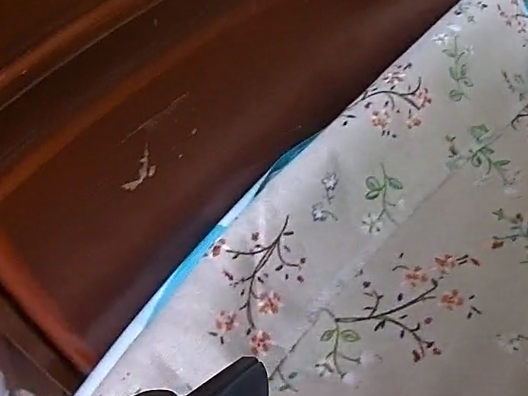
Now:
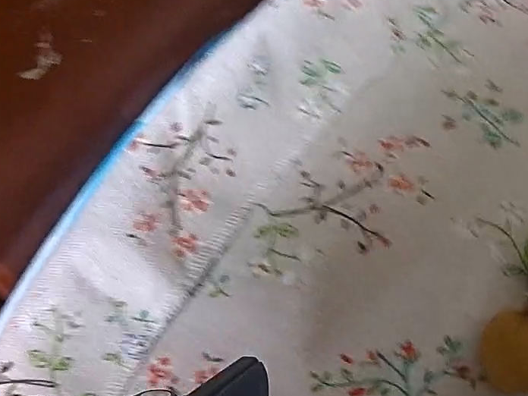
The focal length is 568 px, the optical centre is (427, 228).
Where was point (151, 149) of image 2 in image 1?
[232, 255]
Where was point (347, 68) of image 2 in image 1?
[407, 185]
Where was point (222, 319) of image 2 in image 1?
out of view
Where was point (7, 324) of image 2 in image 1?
out of view
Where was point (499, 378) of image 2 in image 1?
out of view
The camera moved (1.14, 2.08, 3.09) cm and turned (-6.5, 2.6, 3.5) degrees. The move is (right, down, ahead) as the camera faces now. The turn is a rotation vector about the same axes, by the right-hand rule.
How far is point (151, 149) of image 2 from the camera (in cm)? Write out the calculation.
Same point in image 1: (232, 255)
Lens distortion: too large to triangulate
Depth ≈ 19.4 cm
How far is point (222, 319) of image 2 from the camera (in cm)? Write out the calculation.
Same point in image 1: out of view, so can't triangulate
Depth ≈ 19.6 cm
